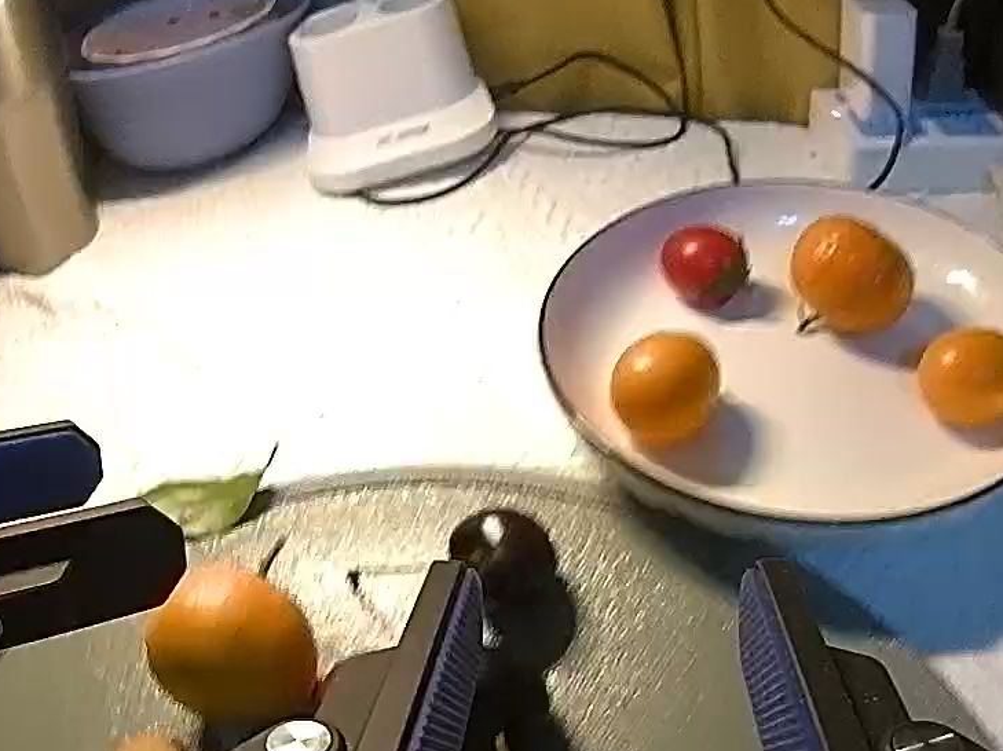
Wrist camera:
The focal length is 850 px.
Jaw opening for the orange at (845, 271), in m? Format: JSON
Answer: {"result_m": 0.042}
